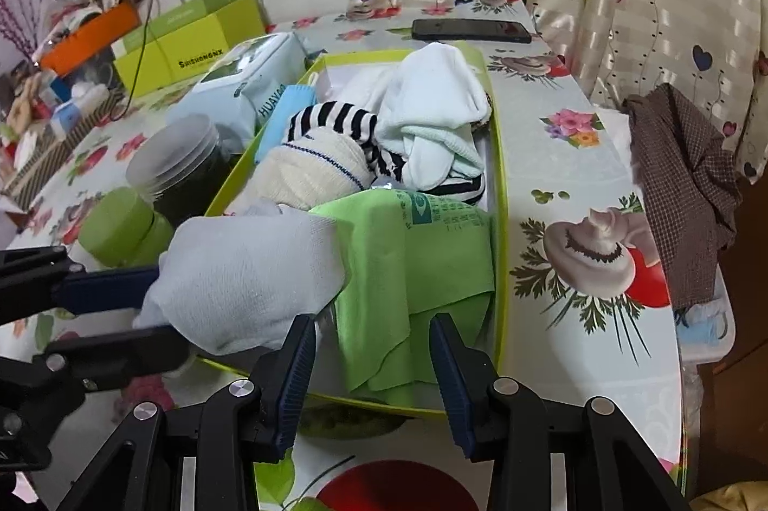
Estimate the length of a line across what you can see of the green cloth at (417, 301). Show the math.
True span ≈ 8.2 cm
Edges: (395, 190), (434, 382)
Span in pixels = √((434 - 395)² + (382 - 190)²) = 196 px
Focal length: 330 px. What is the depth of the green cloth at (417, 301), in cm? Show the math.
Distance = focal length · true span / span in pixels = 330 · 8.2 / 196 = 13.8 cm
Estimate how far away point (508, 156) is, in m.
0.211
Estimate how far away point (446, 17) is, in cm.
44.9
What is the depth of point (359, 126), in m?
0.172
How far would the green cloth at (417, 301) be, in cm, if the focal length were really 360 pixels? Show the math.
Distance = focal length · true span / span in pixels = 360 · 8.2 / 196 = 15.1 cm
